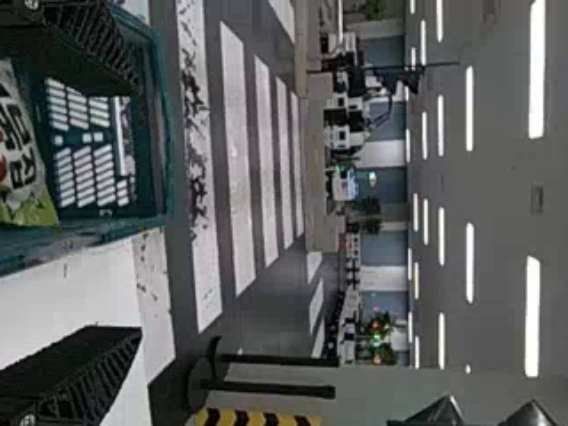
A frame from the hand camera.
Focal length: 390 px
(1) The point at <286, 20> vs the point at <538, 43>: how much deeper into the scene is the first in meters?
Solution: approx. 2.05m
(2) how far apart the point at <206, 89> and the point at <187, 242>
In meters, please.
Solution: approx. 1.12m
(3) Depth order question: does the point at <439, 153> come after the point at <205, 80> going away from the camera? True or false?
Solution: true
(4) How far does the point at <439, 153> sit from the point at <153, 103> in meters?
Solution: approx. 8.67m
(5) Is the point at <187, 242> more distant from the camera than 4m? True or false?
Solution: false
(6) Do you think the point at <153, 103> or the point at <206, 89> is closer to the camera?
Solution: the point at <153, 103>
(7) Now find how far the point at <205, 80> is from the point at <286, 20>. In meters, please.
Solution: approx. 3.44m
